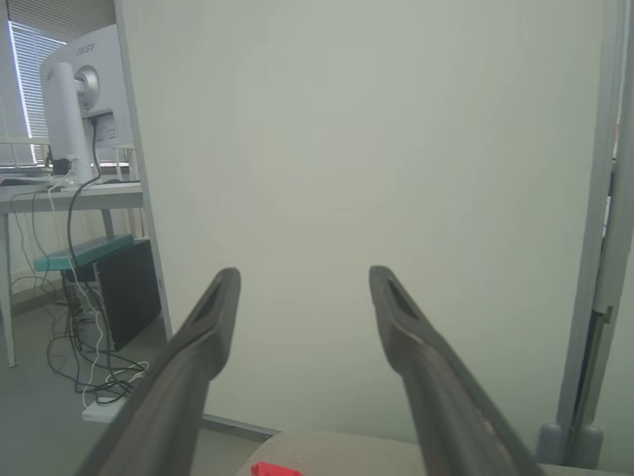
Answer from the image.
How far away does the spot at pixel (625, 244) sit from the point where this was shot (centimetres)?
56.2 cm
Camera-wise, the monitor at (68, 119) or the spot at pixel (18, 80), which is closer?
The monitor at (68, 119)
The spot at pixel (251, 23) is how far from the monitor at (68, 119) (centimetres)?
61.8 cm
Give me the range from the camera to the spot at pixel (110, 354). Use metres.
1.239 m
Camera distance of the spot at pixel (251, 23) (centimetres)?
62.6 cm
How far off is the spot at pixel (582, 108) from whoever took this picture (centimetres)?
53.9 cm
